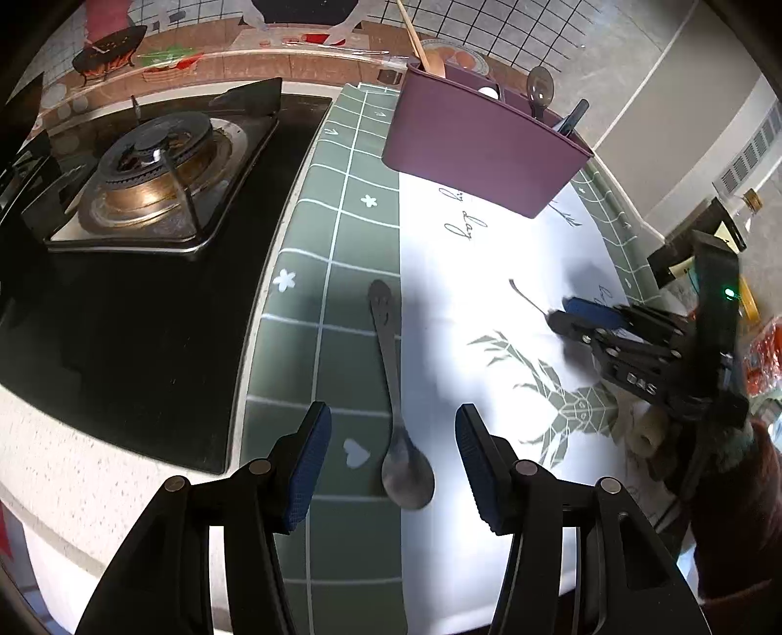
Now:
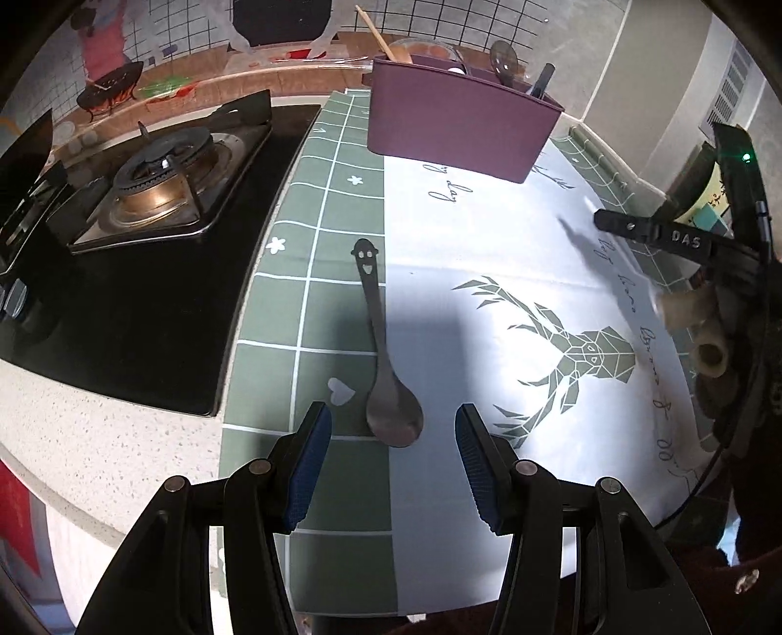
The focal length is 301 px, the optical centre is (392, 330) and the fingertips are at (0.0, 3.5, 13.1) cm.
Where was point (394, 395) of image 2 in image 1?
[407, 457]
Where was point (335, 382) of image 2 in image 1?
[350, 443]
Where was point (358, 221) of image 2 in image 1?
[373, 254]
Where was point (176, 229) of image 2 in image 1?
[168, 243]
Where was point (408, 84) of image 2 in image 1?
[440, 101]
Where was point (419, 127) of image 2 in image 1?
[443, 148]
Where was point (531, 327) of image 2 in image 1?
[533, 385]
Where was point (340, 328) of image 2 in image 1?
[354, 385]
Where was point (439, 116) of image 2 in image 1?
[466, 141]
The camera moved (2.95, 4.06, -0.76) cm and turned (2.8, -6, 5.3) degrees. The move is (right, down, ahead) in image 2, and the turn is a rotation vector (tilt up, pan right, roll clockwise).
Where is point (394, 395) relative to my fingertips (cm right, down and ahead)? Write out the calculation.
Match in image 1: (407, 457)
Lens distortion: too large to triangulate
Estimated depth ≈ 15.6 cm
Right of the camera = (x − centre x) × depth ÷ focal length = (394 − 392) × 15.6 ÷ 301 = 0.1 cm
Down from the camera = (y − centre y) × depth ÷ focal length = (395 − 330) × 15.6 ÷ 301 = 3.4 cm
Offset = (right, down, depth) − fingertips = (0.1, 3.4, 15.6) − (0.0, 3.5, 13.1) = (0.1, -0.1, 2.5) cm
Between the fingers? no
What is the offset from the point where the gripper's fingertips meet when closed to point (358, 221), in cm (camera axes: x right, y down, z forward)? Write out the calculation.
Match in image 1: (373, 254)
Lens distortion: too large to triangulate
Estimated depth ≈ 21.7 cm
Right of the camera ≈ -2.5 cm
Down from the camera ≈ -8.3 cm
Offset = (right, down, depth) − fingertips = (-2.5, -8.3, 21.7) − (0.0, 3.5, 13.1) = (-2.5, -11.8, 8.6) cm
Between the fingers? no
